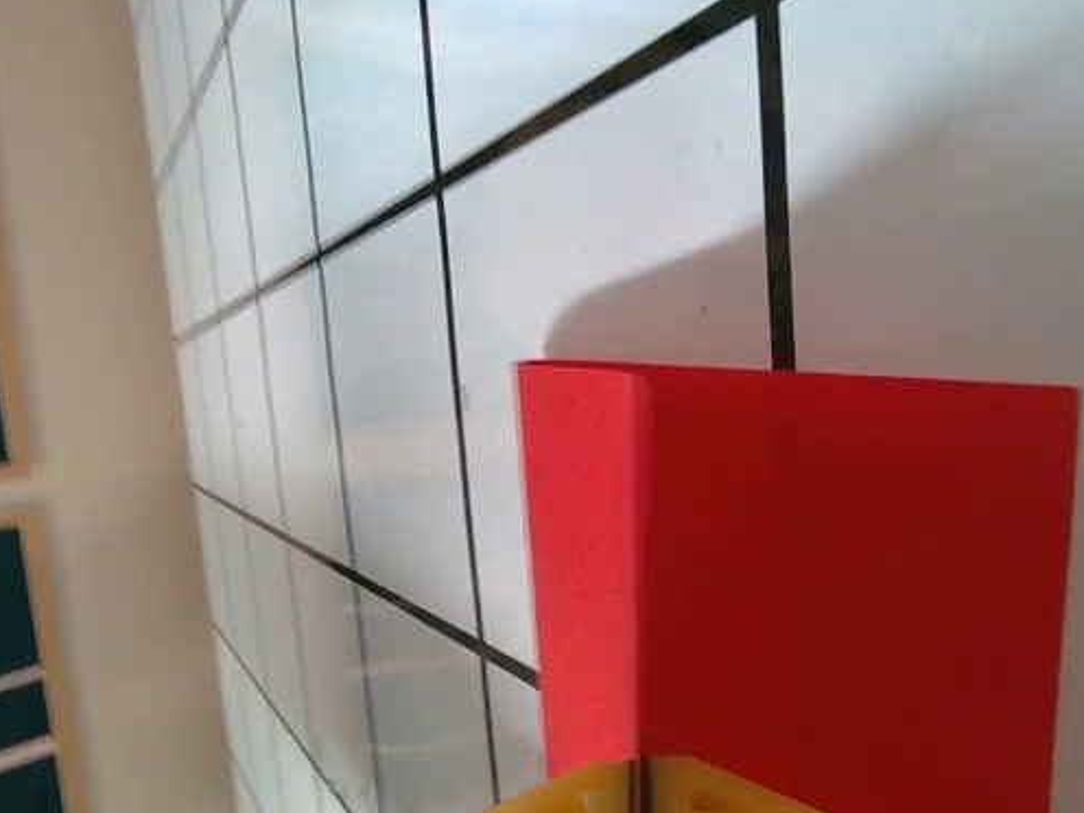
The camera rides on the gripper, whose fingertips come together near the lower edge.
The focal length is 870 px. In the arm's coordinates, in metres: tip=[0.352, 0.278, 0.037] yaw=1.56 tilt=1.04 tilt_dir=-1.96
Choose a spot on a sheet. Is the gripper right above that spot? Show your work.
Sheet: at (844, 613)
Where the gripper would land: (811, 751)
Error right in the picture ~ 0.013 m
Error up in the picture ~ 0.022 m
Picture right, in the arm's axes = (cos(yaw), sin(yaw)) = (cos(1.56), sin(1.56)) = (0.011, 1.000)
Picture up, in the arm's axes = (-sin(yaw), cos(yaw)) = (-1.000, 0.011)
Move = error right * picture right + error up * picture up = 0.013 * (0.011, 1.000) + 0.022 * (-1.000, 0.011) = (-0.022, 0.013) m
Target = tip + move = (0.352, 0.278) + (-0.022, 0.013) = (0.330, 0.291) m
Distance to move = sqrt((-0.022)**2 + 0.013**2) = 0.026 m
Lined up (within 0.02 m)? 0.026 >= 0.02, so no
